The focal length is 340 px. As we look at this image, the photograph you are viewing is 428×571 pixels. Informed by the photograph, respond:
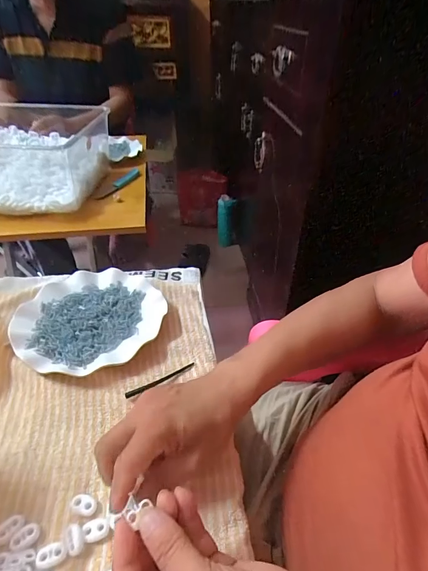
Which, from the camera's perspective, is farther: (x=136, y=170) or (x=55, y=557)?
(x=136, y=170)

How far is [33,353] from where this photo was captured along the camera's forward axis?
0.398 m

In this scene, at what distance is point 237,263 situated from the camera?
1.477m

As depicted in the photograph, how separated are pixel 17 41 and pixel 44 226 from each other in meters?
0.723

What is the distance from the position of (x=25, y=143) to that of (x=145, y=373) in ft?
2.211

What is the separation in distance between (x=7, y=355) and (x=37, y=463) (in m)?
0.145

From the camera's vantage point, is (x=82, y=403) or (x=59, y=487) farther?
(x=82, y=403)

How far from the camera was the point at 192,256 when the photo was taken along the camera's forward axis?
4.816ft

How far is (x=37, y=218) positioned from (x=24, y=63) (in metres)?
0.707

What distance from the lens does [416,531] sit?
0.669 ft

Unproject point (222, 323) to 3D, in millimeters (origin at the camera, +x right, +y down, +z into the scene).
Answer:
(30, 129, 1145)

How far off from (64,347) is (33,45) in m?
1.037

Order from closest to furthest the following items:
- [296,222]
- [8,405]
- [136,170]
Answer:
[8,405], [136,170], [296,222]

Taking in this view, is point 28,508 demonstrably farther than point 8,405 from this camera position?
No

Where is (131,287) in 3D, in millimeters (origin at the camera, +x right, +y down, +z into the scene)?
(-118, 4, 495)

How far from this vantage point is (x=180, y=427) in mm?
262

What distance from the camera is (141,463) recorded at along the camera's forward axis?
0.833ft

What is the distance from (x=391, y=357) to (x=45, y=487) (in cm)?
37.0

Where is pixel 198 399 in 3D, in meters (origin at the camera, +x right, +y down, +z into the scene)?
(-0.013, 0.098, 0.289)

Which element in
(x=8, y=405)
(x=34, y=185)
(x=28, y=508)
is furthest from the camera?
(x=34, y=185)

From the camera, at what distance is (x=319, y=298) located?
0.402 m

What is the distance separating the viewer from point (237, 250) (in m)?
1.513

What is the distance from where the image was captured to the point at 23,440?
0.336 m
